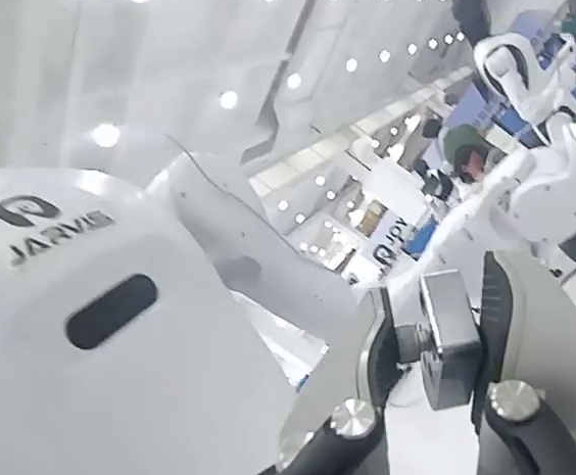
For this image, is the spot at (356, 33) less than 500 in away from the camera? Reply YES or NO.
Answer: YES
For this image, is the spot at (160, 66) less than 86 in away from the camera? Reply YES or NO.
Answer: NO
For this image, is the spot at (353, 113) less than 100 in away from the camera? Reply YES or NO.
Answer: NO
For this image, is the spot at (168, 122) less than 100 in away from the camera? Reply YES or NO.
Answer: NO
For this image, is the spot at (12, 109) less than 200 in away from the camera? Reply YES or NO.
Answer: YES
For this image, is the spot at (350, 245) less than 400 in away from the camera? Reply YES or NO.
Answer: YES
